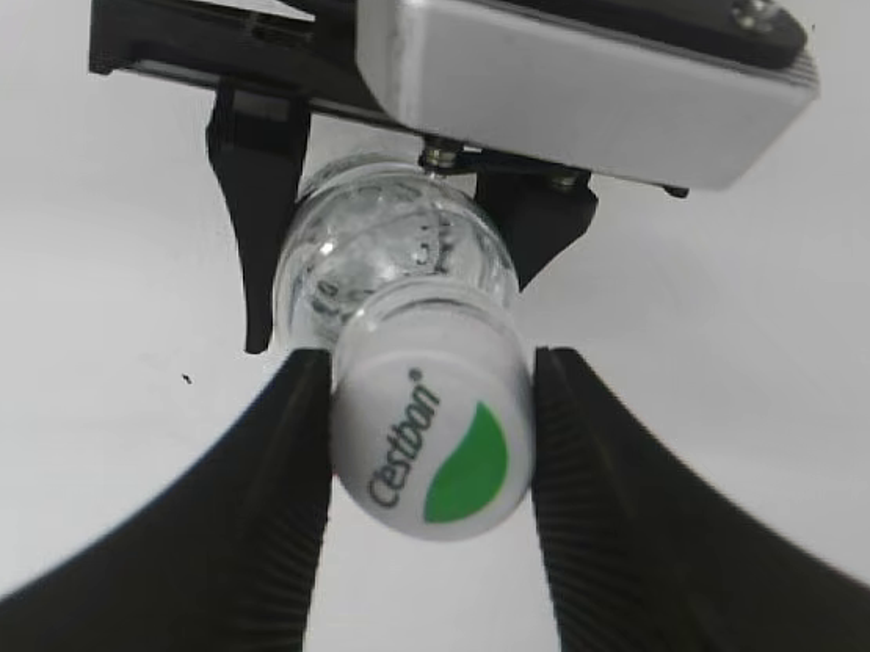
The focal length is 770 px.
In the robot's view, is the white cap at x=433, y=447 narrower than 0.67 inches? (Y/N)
N.

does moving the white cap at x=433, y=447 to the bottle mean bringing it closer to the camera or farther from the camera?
Farther.

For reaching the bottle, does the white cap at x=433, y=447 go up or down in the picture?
Up.

